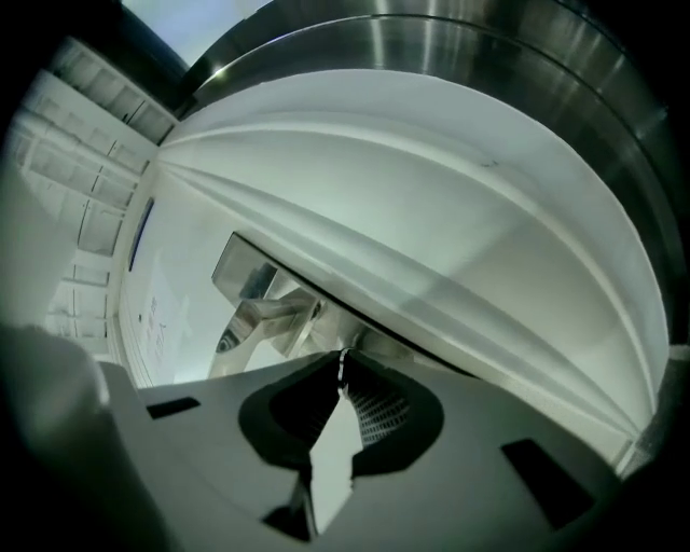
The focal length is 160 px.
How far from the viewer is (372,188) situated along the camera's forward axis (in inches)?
3.68

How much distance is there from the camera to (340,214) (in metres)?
0.10

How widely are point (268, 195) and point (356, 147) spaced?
0.270ft

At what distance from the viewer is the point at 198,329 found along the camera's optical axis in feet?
0.59

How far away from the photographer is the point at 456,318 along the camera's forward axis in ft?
0.28

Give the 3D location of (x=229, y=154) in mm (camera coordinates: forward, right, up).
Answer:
(147, -140, 144)

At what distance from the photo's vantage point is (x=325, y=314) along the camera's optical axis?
0.12 m

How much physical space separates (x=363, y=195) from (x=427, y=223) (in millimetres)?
42

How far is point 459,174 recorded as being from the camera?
77 mm

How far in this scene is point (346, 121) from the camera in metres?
0.10

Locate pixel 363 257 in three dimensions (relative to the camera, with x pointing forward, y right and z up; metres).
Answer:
(0.103, 0.012, 0.010)

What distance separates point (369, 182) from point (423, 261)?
5.8 centimetres

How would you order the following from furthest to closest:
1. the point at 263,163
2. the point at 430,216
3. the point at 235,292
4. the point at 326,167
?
the point at 235,292 > the point at 263,163 > the point at 326,167 > the point at 430,216

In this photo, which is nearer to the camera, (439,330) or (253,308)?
(439,330)

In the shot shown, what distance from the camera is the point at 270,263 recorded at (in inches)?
5.87

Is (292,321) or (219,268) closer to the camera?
(292,321)

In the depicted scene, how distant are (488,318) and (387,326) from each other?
66mm

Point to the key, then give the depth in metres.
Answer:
(342, 359), 0.097 metres
